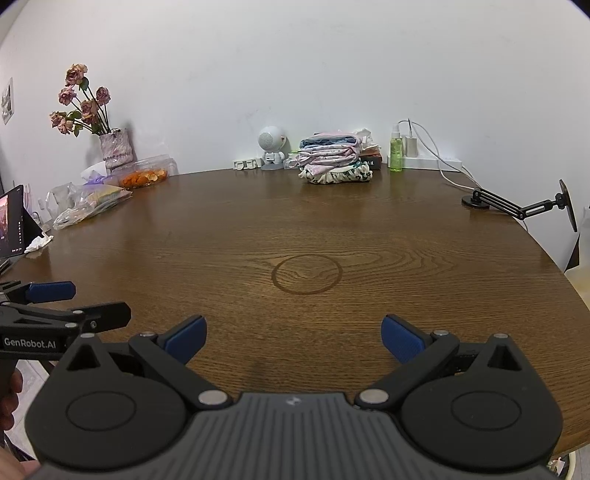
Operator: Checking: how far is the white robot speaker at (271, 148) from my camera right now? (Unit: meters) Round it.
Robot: Approximately 0.76 m
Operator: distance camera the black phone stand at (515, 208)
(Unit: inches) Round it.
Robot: Approximately 15 in
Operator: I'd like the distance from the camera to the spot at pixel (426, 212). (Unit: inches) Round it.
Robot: Approximately 16 in
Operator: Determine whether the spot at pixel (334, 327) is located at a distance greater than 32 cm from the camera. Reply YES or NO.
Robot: NO
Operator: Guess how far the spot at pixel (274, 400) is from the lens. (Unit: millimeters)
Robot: Approximately 54 mm
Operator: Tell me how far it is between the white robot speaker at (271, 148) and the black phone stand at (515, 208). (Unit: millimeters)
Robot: Approximately 646 mm
